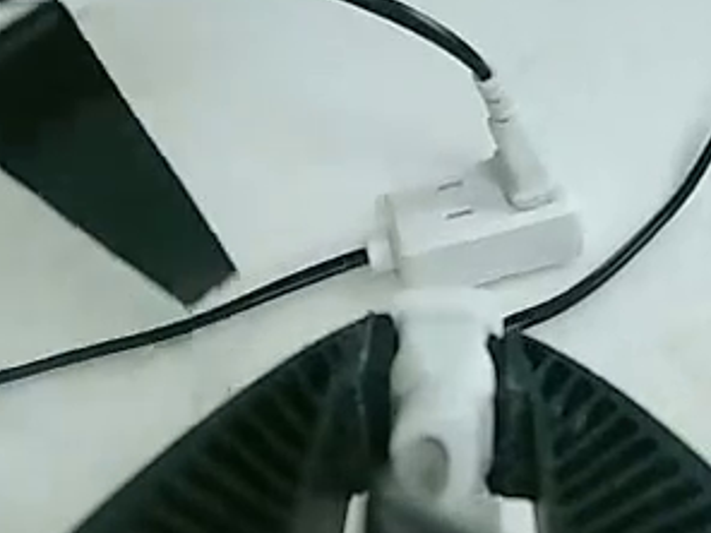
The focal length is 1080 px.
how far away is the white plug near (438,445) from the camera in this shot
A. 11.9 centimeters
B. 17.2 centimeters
A.
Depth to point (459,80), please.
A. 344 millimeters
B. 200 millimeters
A.
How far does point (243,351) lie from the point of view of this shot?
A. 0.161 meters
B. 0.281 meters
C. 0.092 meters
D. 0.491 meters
B.
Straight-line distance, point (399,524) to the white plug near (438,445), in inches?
0.7 inches.
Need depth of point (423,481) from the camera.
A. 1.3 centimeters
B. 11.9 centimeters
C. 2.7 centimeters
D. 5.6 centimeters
B.
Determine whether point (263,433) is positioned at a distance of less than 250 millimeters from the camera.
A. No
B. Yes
B.
